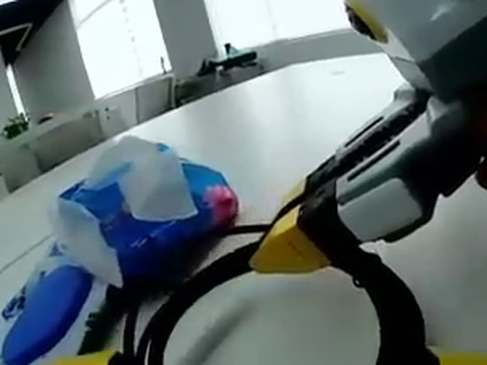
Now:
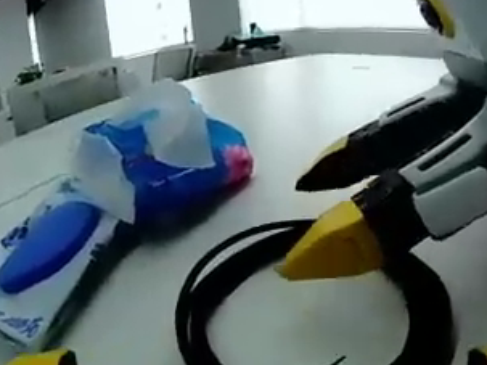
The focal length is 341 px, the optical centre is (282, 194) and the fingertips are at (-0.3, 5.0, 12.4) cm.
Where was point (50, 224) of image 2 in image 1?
[45, 292]
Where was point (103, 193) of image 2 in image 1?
[89, 258]
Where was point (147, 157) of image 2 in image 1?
[126, 215]
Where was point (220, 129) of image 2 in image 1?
[198, 172]
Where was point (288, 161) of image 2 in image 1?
[278, 186]
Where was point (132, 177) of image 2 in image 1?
[112, 241]
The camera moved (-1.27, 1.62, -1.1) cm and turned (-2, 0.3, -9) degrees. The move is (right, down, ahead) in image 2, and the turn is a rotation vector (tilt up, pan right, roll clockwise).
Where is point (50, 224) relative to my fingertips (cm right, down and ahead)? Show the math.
In image 1: (45, 292)
Lens distortion: too large to triangulate
Estimated depth: about 22.9 cm
Right of the camera: about -18.8 cm
Down from the camera: about 2.4 cm
From the fingertips = (right, down, depth) - fingertips = (-18.8, 2.4, 22.9) - (-0.3, 5.0, 12.4) = (-18.5, -2.6, 10.5) cm
Between the fingers? no
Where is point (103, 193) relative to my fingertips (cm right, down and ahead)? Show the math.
In image 1: (89, 258)
Lens distortion: too large to triangulate
Estimated depth: about 21.7 cm
Right of the camera: about -12.6 cm
Down from the camera: about 0.0 cm
From the fingertips = (right, down, depth) - fingertips = (-12.6, 0.0, 21.7) - (-0.3, 5.0, 12.4) = (-12.3, -5.0, 9.3) cm
Between the fingers? no
